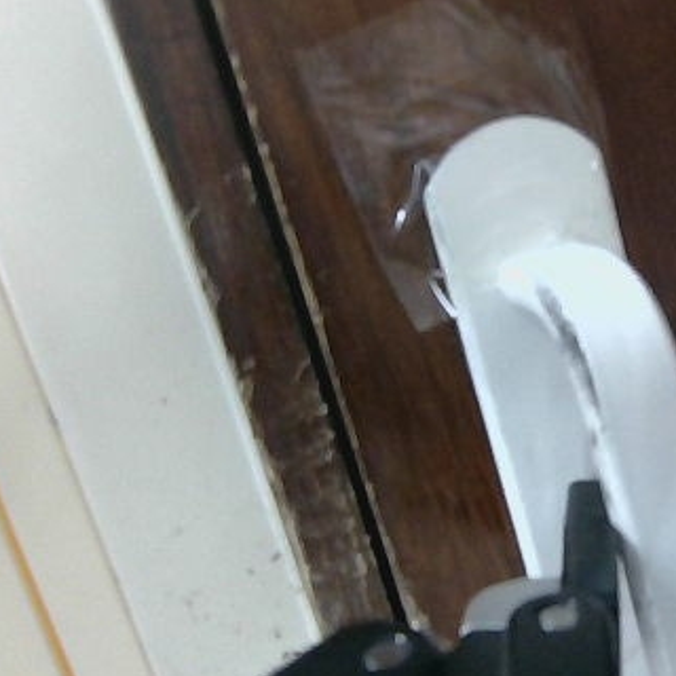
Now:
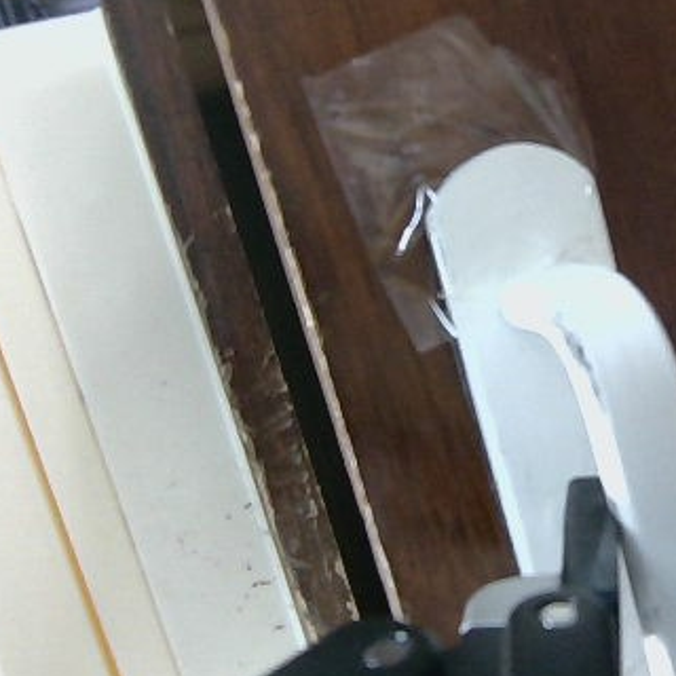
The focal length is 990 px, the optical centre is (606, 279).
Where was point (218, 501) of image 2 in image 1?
[237, 553]
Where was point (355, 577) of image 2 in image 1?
hidden
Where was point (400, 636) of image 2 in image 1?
on the gripper
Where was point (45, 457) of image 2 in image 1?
[7, 499]
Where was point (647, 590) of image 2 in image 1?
moved
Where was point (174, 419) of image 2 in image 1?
[177, 448]
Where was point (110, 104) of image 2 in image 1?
[84, 23]
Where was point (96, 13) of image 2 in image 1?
out of view
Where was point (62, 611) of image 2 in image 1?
out of view
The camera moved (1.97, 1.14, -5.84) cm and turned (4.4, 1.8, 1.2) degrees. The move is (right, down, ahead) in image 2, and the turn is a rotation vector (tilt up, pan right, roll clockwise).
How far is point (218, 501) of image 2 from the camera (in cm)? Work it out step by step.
Same point in image 1: (237, 553)
Lens distortion: small
Without the rotation = (237, 553) rotated by (-4.4, -1.8, -1.2) degrees = (198, 649)
Parallax in y = 649 - 501 = 148 px
Pixels from centre = 649 - 279 = 370 px
Depth = (focal length * move down - pixels from centre * move ahead) / parallax = (990 * 1.14 - 370 * (-5.84)) / 148 = (1128.6 - (-2160.8)) / 148 = 3289.4 / 148 = 22.2 cm
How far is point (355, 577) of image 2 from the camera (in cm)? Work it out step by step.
Same point in image 1: hidden, so can't triangulate
Estimated depth ≈ 22.7 cm
